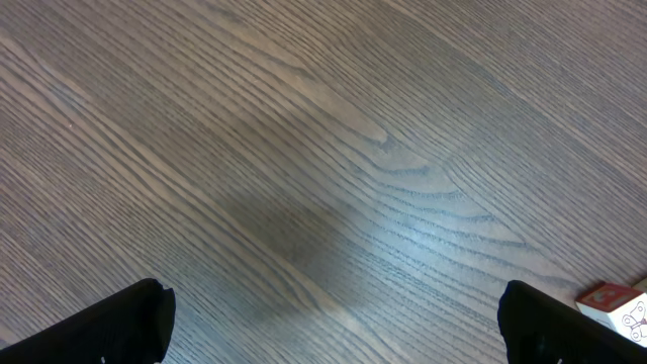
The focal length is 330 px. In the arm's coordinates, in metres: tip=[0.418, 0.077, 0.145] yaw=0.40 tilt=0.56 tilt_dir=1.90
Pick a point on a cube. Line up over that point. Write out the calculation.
Cube: at (612, 303)
Spot straight below the gripper: (314, 247)
Gap right in the picture ~ 0.206 m
Gap up in the picture ~ -0.035 m
Picture right, in the arm's axes = (cos(yaw), sin(yaw)) = (cos(0.40), sin(0.40)) = (0.921, 0.389)
Picture up, in the arm's axes = (-sin(yaw), cos(yaw)) = (-0.389, 0.921)
Move = gap right * picture right + gap up * picture up = 0.206 * (0.921, 0.389) + (-0.035) * (-0.389, 0.921) = (0.203, 0.048) m
Goal = tip + move = (0.418, 0.077) + (0.203, 0.048) = (0.621, 0.125) m
Distance to move = sqrt(0.203**2 + 0.048**2) = 0.209 m
Lined up before moving (within 0.02 m)? 0.209 >= 0.02, so no
